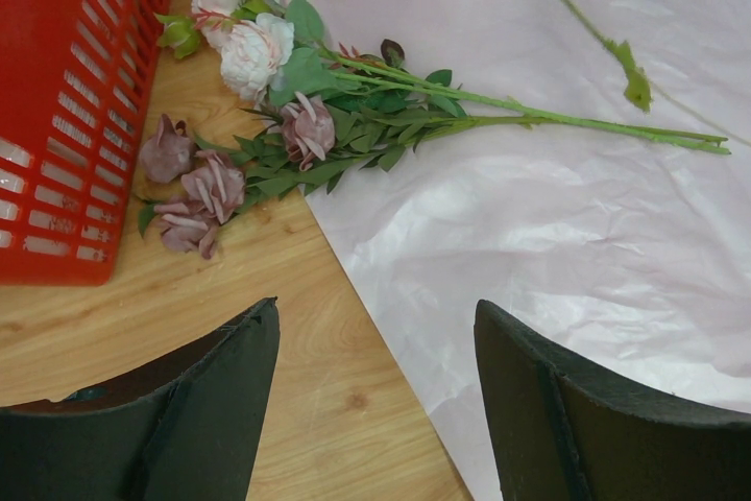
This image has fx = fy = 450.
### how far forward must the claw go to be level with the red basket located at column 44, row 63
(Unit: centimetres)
About 15.3cm

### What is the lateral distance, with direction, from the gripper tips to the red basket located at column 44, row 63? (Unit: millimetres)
Left by 183mm

